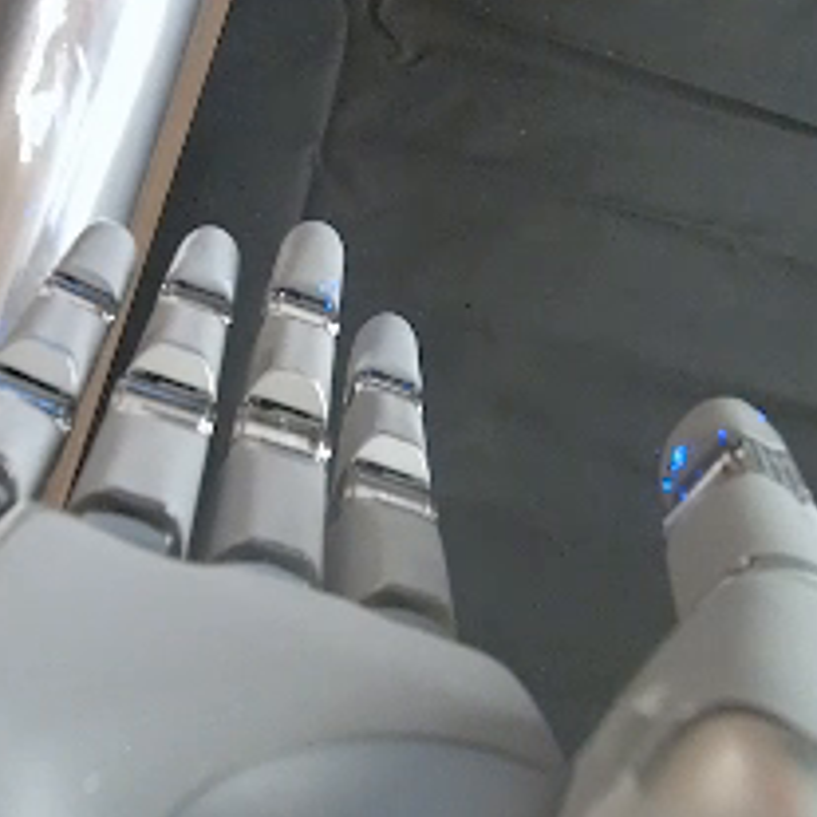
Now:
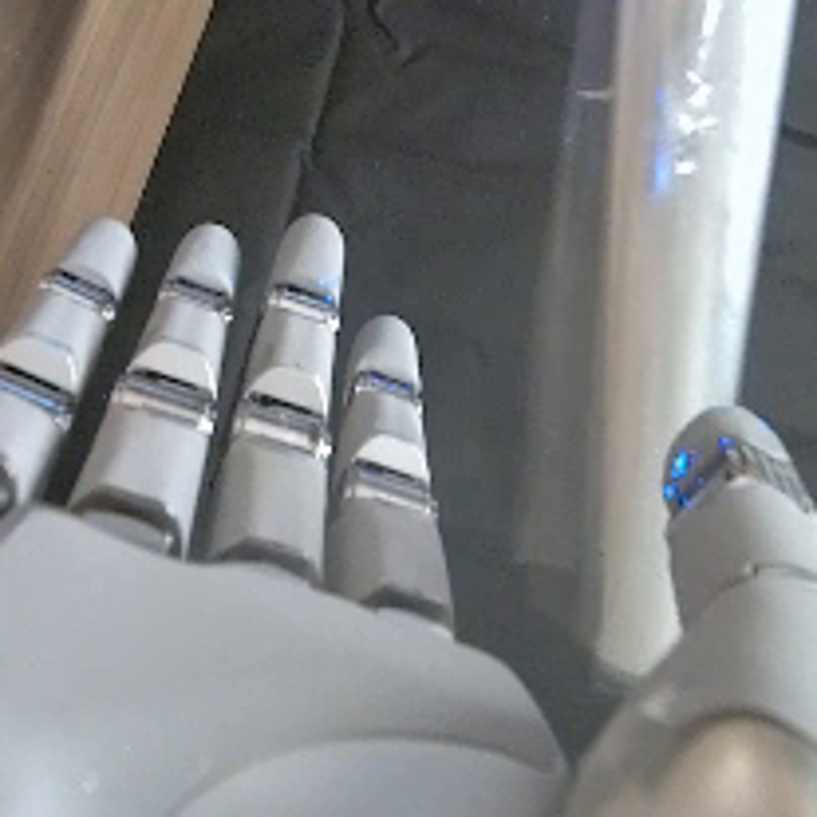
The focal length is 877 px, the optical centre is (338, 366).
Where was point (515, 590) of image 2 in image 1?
[518, 563]
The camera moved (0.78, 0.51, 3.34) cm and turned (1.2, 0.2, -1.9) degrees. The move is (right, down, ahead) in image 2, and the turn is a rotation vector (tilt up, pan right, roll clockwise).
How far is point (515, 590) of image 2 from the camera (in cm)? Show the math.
In image 1: (518, 563)
Lens distortion: small, but non-square pixels can throw off triangulation
Depth ≈ 51.9 cm
